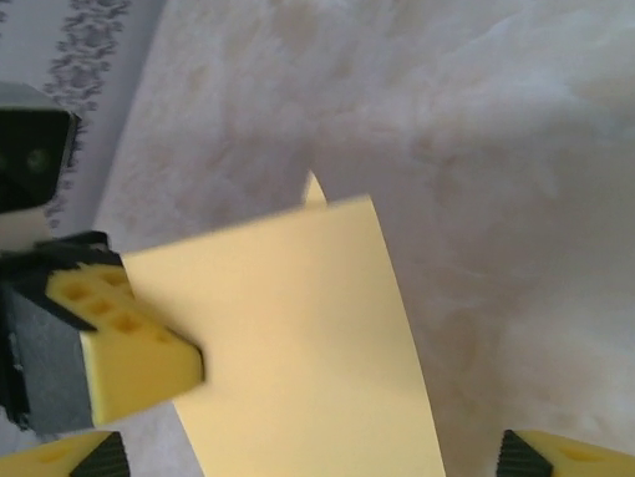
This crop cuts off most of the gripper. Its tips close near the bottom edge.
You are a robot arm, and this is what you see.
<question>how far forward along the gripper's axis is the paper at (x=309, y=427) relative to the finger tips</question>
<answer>To be level with the paper at (x=309, y=427), the gripper must still advance 5.3 cm.</answer>
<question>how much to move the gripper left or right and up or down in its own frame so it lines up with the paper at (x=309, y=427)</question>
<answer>The sideways and vertical offset from the gripper's axis to the paper at (x=309, y=427) is 0.1 cm left and 4.3 cm down.</answer>
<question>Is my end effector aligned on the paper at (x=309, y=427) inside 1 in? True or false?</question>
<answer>false</answer>
